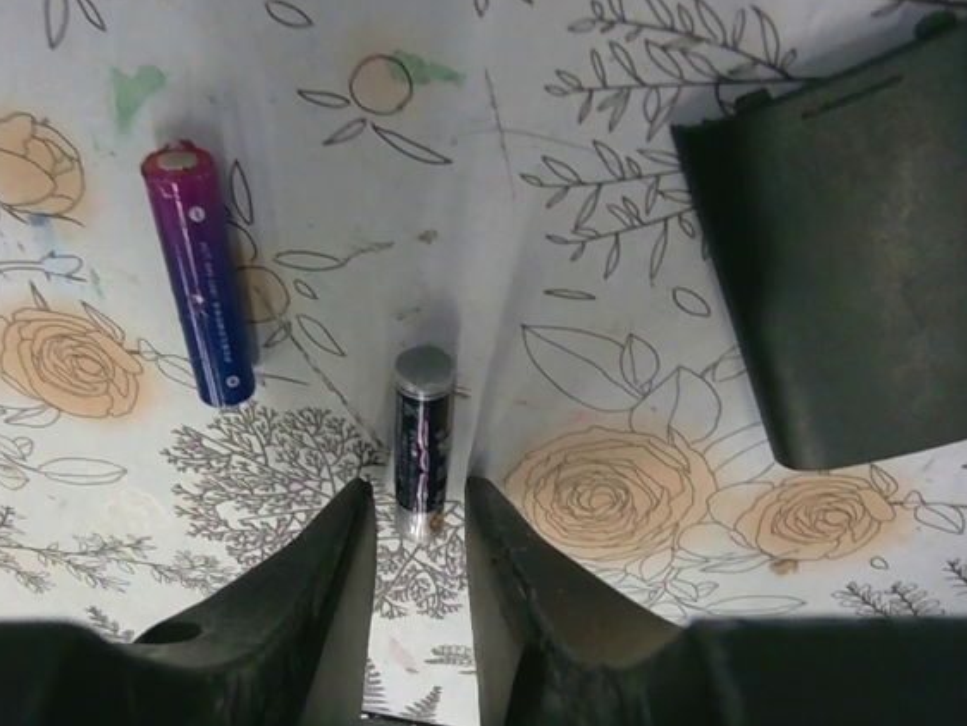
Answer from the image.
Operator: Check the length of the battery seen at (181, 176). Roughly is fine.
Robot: roughly 4 cm
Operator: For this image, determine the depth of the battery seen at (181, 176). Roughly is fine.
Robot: roughly 10 cm
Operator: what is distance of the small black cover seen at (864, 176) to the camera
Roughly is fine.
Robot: roughly 9 cm
